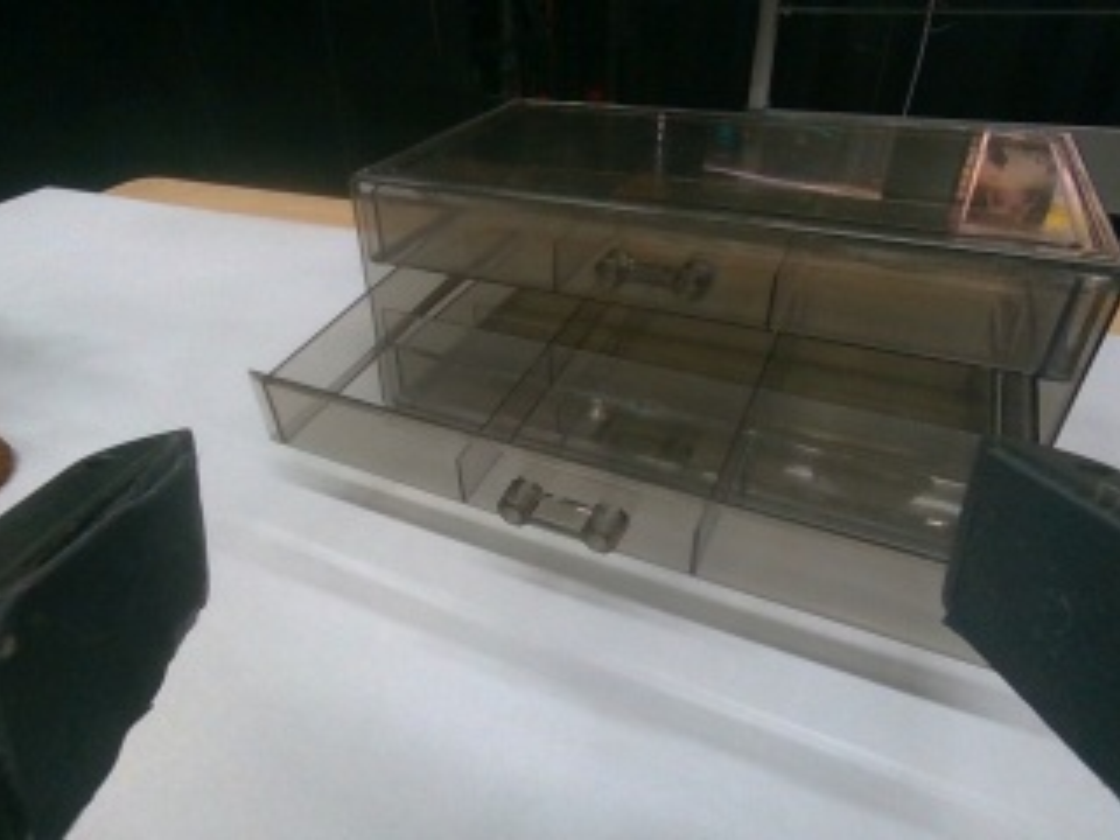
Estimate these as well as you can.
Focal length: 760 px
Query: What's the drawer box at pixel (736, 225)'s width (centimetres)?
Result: 23.3 centimetres
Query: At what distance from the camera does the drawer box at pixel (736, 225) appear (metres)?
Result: 0.223 metres
